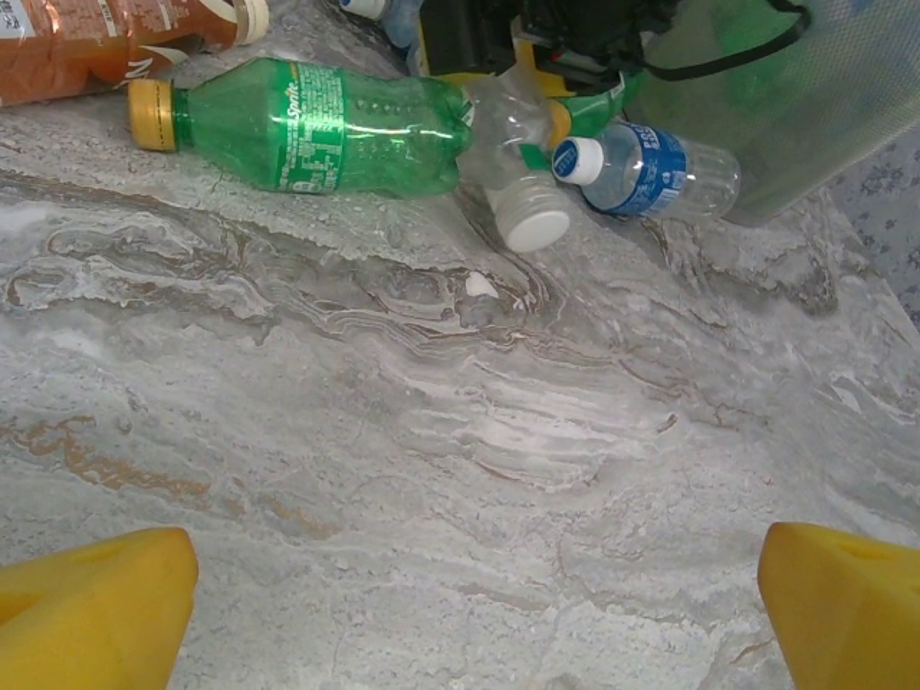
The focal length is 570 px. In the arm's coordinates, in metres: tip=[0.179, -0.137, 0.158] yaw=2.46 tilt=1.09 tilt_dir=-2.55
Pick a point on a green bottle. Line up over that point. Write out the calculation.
Green bottle: at (285, 125)
Going straight down, the gripper lands at: (280, 633)
Error right in the image ≈ -0.045 m
Error up in the image ≈ 0.199 m
Image right, in the arm's axes = (cos(yaw), sin(yaw)) = (cos(2.46), sin(2.46)) = (-0.777, 0.630)
Image up, in the arm's axes = (-sin(yaw), cos(yaw)) = (-0.630, -0.777)
Move = error right × image right + error up × image up = -0.045 × (-0.777, 0.630) + 0.199 × (-0.630, -0.777) = (-0.090, -0.183) m
Target = tip + move = (0.179, -0.137) + (-0.090, -0.183) = (0.089, -0.320) m
Distance to move = √((-0.090)² + (-0.183)²) = 0.204 m
Lined up already (within 0.02 m)? 0.204 ≥ 0.02, so no
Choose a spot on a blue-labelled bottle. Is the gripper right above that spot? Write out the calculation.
Blue-labelled bottle: at (634, 171)
Going straight down, the gripper lands at: (280, 633)
Error right in the image ≈ 0.177 m
Error up in the image ≈ 0.287 m
Image right, in the arm's axes = (cos(yaw), sin(yaw)) = (cos(2.46), sin(2.46)) = (-0.777, 0.630)
Image up, in the arm's axes = (-sin(yaw), cos(yaw)) = (-0.630, -0.777)
Move = error right × image right + error up × image up = 0.177 × (-0.777, 0.630) + 0.287 × (-0.630, -0.777) = (-0.318, -0.111) m
Target = tip + move = (0.179, -0.137) + (-0.318, -0.111) = (-0.139, -0.248) m
Distance to move = √((-0.318)² + (-0.111)²) = 0.337 m
Lined up (within 0.02 m)? 0.337 ≥ 0.02, so no
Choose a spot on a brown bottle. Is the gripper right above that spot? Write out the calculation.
Brown bottle: at (62, 46)
Going straight down, the gripper lands at: (280, 633)
Error right in the image ≈ -0.131 m
Error up in the image ≈ 0.199 m
Image right, in the arm's axes = (cos(yaw), sin(yaw)) = (cos(2.46), sin(2.46)) = (-0.777, 0.630)
Image up, in the arm's axes = (-sin(yaw), cos(yaw)) = (-0.630, -0.777)
Move = error right × image right + error up × image up = -0.131 × (-0.777, 0.630) + 0.199 × (-0.630, -0.777) = (-0.024, -0.237) m
Target = tip + move = (0.179, -0.137) + (-0.024, -0.237) = (0.155, -0.374) m
Distance to move = √((-0.024)² + (-0.237)²) = 0.238 m
Lined up (within 0.02 m)? 0.238 ≥ 0.02, so no
